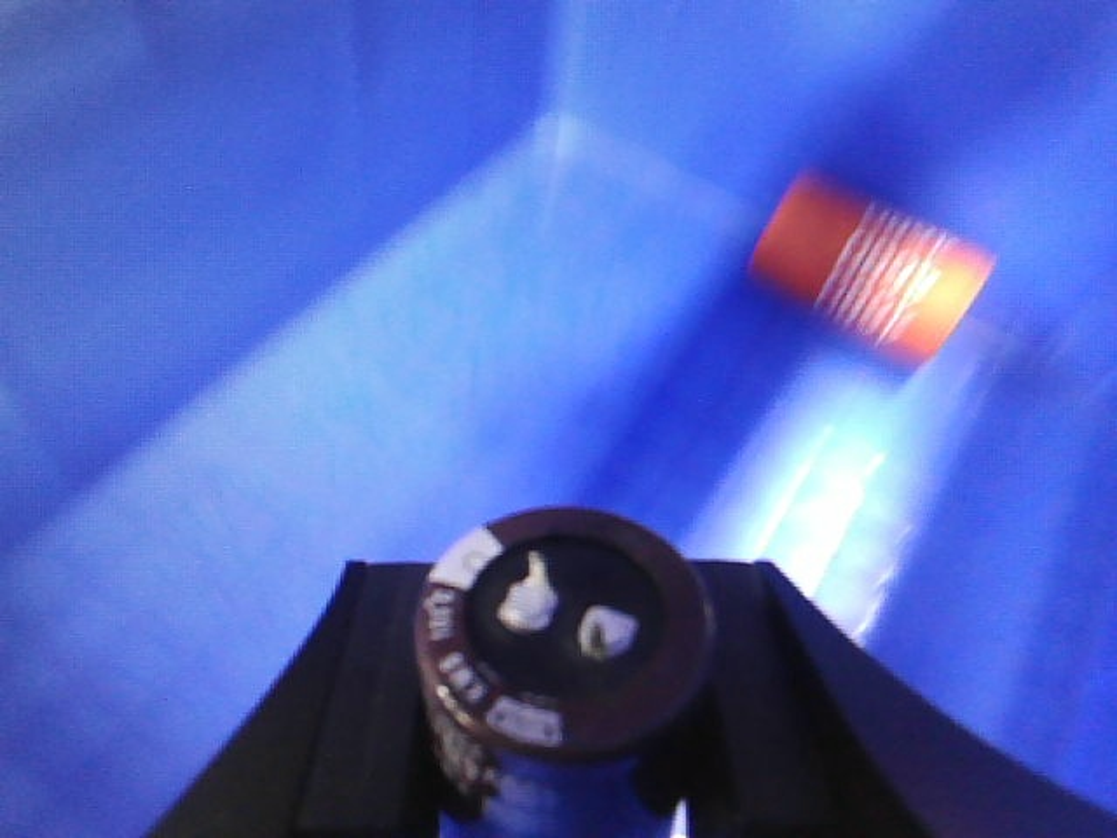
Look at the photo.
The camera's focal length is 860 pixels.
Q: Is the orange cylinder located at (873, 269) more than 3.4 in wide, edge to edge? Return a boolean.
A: false
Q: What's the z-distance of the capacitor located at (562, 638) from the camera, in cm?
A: 8.3 cm
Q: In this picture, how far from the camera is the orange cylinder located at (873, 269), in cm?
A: 34.0 cm
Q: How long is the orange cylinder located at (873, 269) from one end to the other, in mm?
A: 84 mm
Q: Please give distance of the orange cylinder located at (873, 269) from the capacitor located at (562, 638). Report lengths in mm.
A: 293 mm
